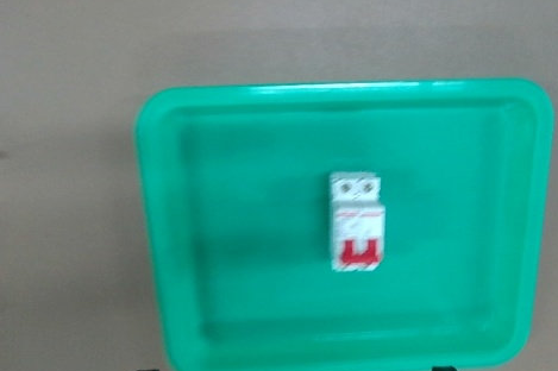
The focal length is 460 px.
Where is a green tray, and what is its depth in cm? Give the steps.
Pixel: (237, 159)
Opposite edges: (150, 237), (541, 222)
Span in the image = √((541 - 150)² + (237 - 222)²) = 391 px
Real span ≈ 33.6 cm
Distance from the camera = focal length · real span / span in the image = 460 · 33.6 / 391 = 39.5 cm
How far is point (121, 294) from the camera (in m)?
0.420
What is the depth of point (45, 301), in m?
0.417
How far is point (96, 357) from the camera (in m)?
0.436
